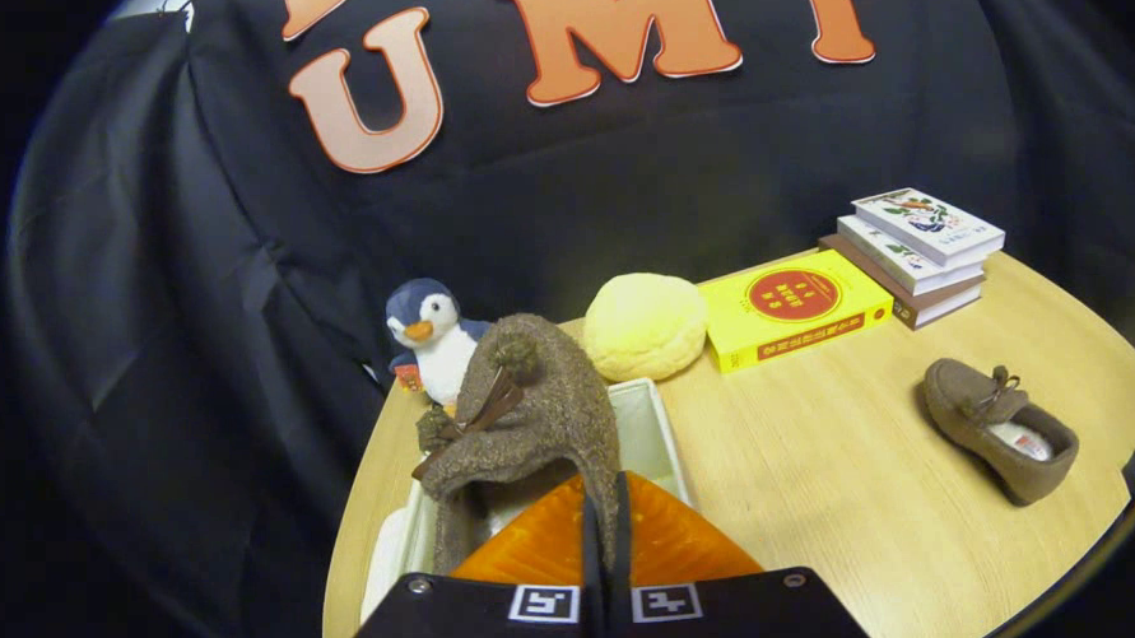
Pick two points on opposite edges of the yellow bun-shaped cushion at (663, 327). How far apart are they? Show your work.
Real size ≈ 14.7 cm
Opposite edges: (584, 327), (706, 327)
Size in the image = 706 - 584 = 122 px
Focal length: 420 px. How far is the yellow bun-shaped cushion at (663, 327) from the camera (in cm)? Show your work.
Depth = focal length * real size / size in the image = 420 * 14.7 / 122 = 50.6 cm
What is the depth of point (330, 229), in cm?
72.8
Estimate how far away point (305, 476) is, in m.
0.682
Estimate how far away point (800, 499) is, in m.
0.306
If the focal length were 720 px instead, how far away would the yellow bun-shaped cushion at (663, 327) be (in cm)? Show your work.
Depth = focal length * real size / size in the image = 720 * 14.7 / 122 = 86.8 cm
